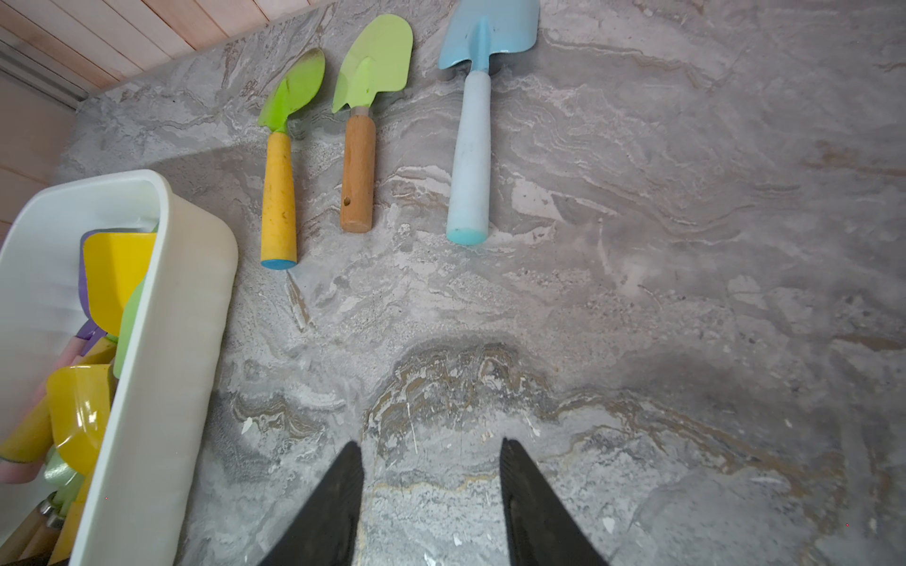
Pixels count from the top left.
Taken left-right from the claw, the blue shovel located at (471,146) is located 2.0 centimetres right.
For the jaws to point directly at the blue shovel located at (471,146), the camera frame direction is up.
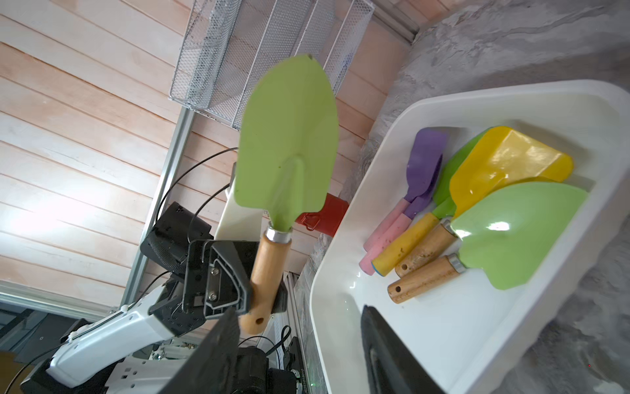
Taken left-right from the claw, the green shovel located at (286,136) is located 1.1 centimetres left.
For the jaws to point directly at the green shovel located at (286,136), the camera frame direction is up.
